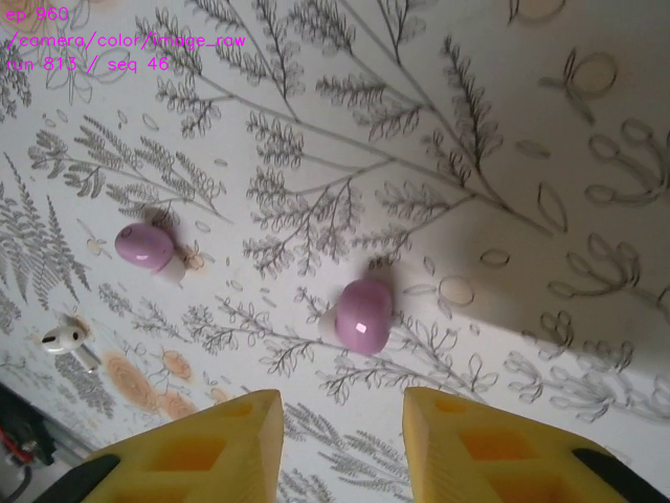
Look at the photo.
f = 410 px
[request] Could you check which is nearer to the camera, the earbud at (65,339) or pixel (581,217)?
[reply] Of the earbud at (65,339) and pixel (581,217), the one in front from the camera's view is pixel (581,217).
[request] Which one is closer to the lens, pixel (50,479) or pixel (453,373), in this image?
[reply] Of pixel (50,479) and pixel (453,373), the shallower in depth is pixel (453,373).
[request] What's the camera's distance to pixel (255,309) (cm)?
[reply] Pixel (255,309) sits 14.6 centimetres from the camera.
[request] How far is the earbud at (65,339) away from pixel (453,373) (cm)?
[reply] The segment joining the earbud at (65,339) and pixel (453,373) has a length of 21.0 centimetres.
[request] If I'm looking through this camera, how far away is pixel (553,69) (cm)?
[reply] By my estimate, pixel (553,69) is 7.5 centimetres from the camera.
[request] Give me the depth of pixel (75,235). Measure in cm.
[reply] The z-distance from the camera to pixel (75,235) is 18.4 centimetres.
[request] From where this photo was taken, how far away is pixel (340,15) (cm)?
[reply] In this image, the depth of pixel (340,15) is roughly 8.8 centimetres.
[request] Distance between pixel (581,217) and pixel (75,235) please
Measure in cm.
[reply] The direct distance between pixel (581,217) and pixel (75,235) works out to 19.7 centimetres.
